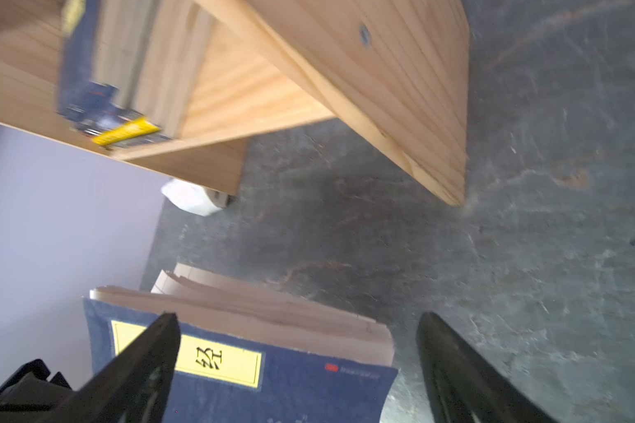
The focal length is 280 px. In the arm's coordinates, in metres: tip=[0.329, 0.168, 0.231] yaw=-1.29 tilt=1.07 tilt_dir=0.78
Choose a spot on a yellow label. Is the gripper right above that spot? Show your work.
Yellow label: at (206, 358)
Spot straight below the gripper: (459, 309)
Error right in the image ≈ -0.096 m
Error up in the image ≈ -0.021 m
Image right, in the arm's axes = (cos(yaw), sin(yaw)) = (cos(-1.29), sin(-1.29)) = (0.277, -0.961)
Image up, in the arm's axes = (-sin(yaw), cos(yaw)) = (0.961, 0.277)
Move = error right × image right + error up × image up = -0.096 × (0.277, -0.961) + (-0.021) × (0.961, 0.277) = (-0.047, 0.086) m
New position = tip + move = (0.329, 0.168) + (-0.047, 0.086) = (0.282, 0.254) m
Distance to move = √((-0.047)² + 0.086²) = 0.098 m
Lined up (within 0.02 m)? 0.098 ≥ 0.02, so no
